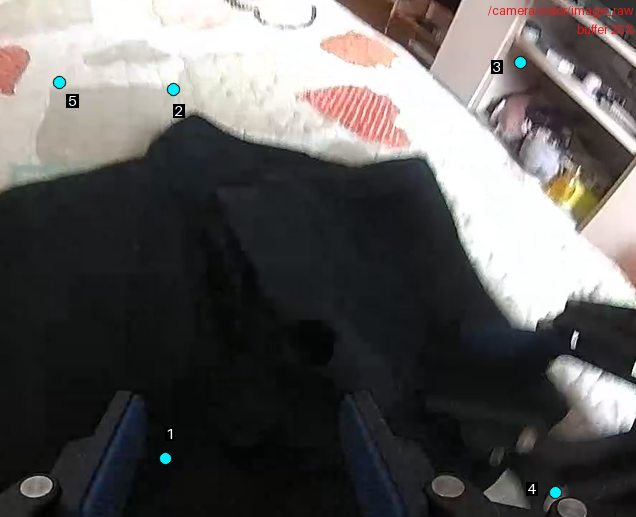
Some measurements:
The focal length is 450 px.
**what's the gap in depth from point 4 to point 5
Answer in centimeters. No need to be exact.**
14

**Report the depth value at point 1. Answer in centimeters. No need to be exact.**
13

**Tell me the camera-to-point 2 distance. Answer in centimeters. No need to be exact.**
28

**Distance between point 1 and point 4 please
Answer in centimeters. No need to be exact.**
13

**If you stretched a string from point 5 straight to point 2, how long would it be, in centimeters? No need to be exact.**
8

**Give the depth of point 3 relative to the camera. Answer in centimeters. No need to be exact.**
143

